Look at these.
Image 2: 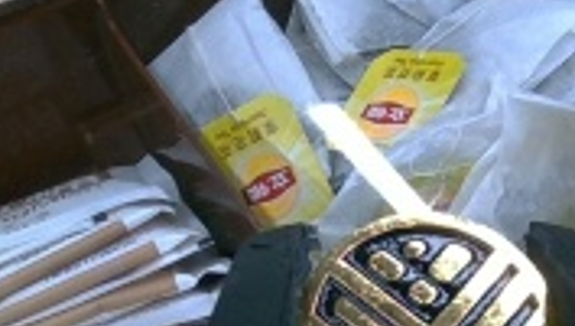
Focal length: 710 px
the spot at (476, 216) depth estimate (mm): 145
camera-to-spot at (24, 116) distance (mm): 187
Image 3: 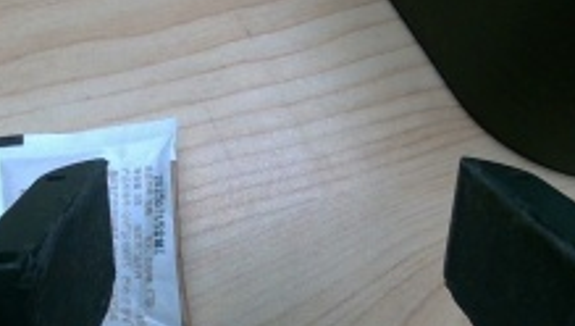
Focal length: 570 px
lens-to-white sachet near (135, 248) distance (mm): 125
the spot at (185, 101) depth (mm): 156
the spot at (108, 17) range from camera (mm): 168
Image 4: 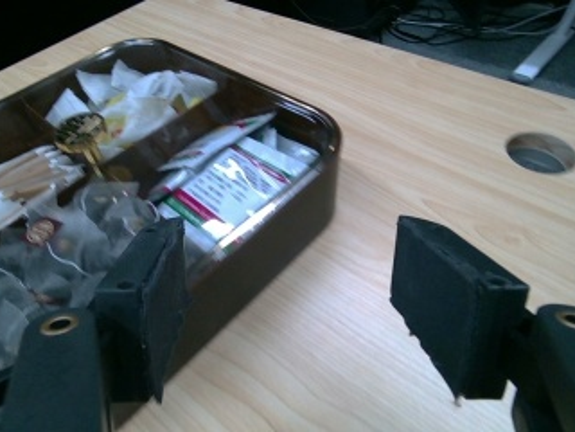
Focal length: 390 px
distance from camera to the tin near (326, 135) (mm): 259
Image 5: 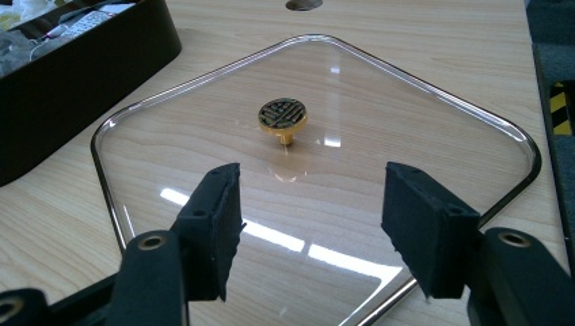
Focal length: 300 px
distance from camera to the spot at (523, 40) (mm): 280
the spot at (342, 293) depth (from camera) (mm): 146
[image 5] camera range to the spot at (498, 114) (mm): 217
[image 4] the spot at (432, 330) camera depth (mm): 86
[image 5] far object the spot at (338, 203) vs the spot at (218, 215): spot at (338, 203)
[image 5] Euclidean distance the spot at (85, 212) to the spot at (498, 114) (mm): 301
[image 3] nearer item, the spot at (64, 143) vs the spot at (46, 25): spot at (64, 143)
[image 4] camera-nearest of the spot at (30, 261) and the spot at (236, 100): spot at (30, 261)
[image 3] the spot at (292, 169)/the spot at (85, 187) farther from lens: spot at (292, 169)
